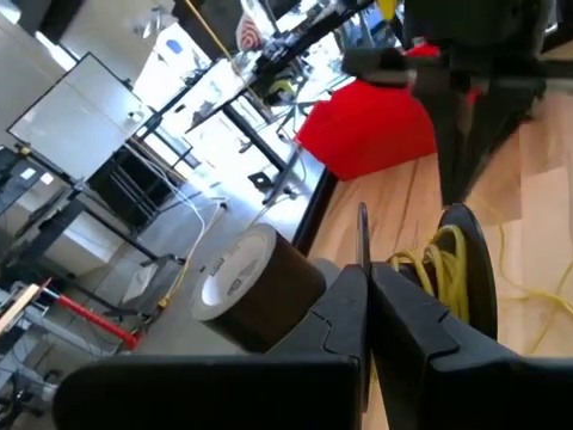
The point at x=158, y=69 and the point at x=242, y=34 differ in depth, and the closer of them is the point at x=242, y=34.
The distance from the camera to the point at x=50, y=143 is 3.8 m.
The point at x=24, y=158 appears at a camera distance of 3.0 m.
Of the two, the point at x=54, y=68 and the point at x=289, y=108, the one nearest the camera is the point at x=289, y=108.
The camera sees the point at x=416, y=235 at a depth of 0.4 m.
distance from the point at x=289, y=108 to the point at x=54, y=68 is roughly 2.4 m
